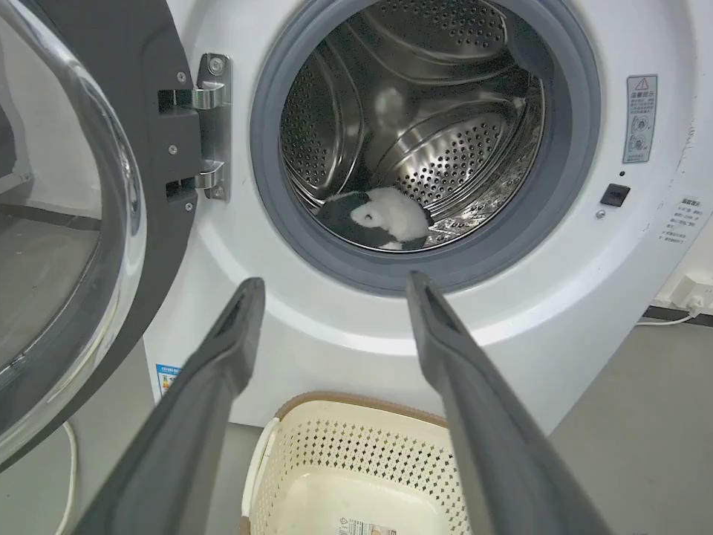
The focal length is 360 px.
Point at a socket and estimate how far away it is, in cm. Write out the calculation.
Position in the image: (696, 287)
Endpoints: (683, 308), (706, 276)
Size in pixels = √((706 − 683)² + (308 − 276)²) = 39 px
Real size ≈ 10.5 cm
Depth = focal length × real size / size in pixels = 360 × 10.5 / 39 = 96.9 cm
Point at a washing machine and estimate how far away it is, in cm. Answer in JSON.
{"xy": [561, 117], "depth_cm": 34.3}
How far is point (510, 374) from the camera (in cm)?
47.1
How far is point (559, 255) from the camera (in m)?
0.402
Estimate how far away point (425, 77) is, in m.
0.668
